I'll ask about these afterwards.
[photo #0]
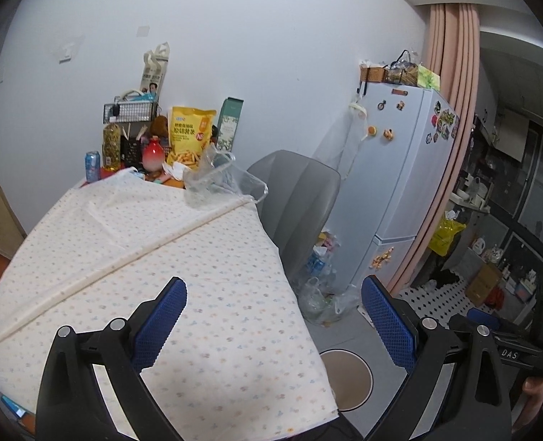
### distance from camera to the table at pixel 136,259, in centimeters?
~39.7 cm

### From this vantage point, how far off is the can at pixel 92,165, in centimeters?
~59.0 cm

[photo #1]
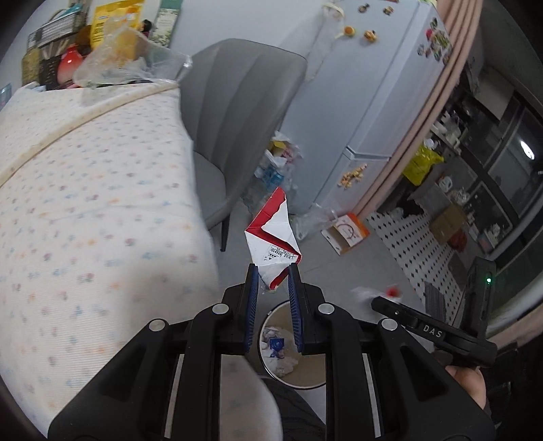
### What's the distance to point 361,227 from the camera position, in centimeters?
~129.7 cm

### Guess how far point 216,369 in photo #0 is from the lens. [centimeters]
~25.7 cm

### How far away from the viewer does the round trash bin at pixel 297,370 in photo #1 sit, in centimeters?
~52.4 cm

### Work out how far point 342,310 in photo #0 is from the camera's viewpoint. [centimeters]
~109.0 cm

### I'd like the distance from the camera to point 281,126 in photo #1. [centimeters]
~120.6 cm

